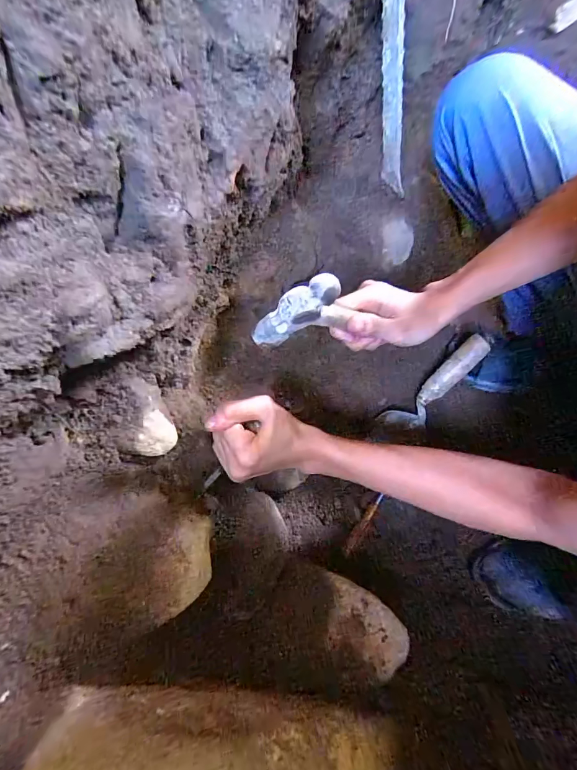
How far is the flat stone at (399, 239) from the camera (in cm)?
59.7
